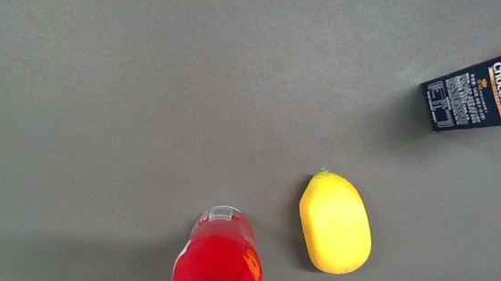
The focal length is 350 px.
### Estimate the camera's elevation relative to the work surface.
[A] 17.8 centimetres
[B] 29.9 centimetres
B

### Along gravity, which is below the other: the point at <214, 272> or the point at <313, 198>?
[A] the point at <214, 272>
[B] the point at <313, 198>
B

